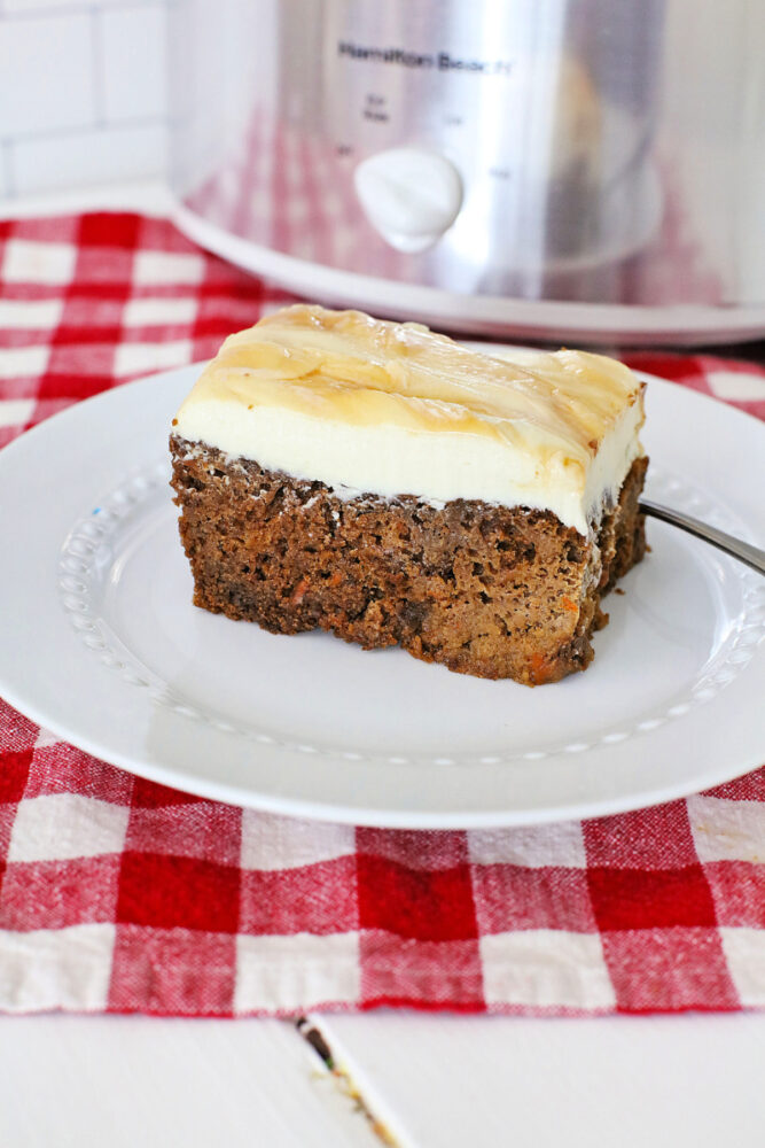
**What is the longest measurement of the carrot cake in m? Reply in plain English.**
The length of the carrot cake is about 0.108 m.

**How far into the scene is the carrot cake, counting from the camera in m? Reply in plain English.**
Judging by eye, the carrot cake is 0.411 m from the camera.

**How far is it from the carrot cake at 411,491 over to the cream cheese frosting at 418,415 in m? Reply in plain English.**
Measured in 3D, the distance from the carrot cake at 411,491 to the cream cheese frosting at 418,415 is 0.019 m.

